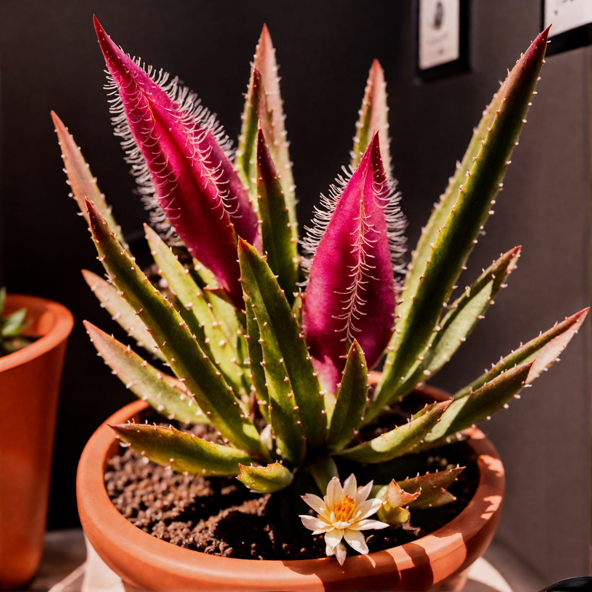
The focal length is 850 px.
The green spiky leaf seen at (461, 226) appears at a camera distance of 36 cm.
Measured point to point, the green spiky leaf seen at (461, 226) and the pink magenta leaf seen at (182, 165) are 12 cm apart.
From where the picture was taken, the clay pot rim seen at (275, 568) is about 33 cm away.
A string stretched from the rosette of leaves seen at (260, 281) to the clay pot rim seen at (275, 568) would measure 11 cm.
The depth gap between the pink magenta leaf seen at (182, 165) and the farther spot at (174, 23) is 14 cm.
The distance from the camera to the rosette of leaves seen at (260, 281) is 34 cm.
